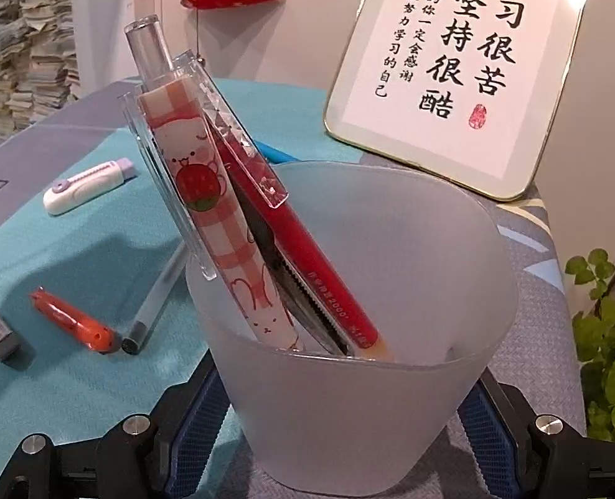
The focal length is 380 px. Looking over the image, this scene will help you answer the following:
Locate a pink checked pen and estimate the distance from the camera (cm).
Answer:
[216,209], 6.5 cm

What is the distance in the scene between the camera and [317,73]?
644 millimetres

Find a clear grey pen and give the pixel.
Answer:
(157,302)

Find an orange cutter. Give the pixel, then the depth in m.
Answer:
(70, 315), 0.166 m

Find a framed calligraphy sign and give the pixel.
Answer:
(456, 60)

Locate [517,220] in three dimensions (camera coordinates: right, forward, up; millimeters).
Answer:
(155, 254, 22)

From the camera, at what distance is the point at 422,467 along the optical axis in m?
0.127

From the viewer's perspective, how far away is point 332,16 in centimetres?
56.8

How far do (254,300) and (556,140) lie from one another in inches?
26.57

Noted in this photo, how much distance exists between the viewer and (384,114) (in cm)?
31.0

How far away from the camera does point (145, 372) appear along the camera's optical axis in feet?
0.518

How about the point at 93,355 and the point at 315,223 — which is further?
the point at 93,355

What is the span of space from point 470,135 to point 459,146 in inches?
0.53

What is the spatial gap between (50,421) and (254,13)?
2.285ft

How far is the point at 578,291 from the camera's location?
66.0 cm

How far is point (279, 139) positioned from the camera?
34.0 cm

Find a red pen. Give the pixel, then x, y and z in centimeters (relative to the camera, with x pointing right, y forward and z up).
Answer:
[310, 259], at (0.1, 8.2, -0.2)

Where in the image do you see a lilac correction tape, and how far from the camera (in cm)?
(89,187), 25.7 cm

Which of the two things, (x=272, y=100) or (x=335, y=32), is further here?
(x=335, y=32)

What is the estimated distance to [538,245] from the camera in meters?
0.231

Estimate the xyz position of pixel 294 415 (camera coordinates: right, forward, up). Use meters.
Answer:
(-0.003, 0.077, -0.036)

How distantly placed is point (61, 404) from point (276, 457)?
0.362 feet

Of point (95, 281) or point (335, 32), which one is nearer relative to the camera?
point (95, 281)
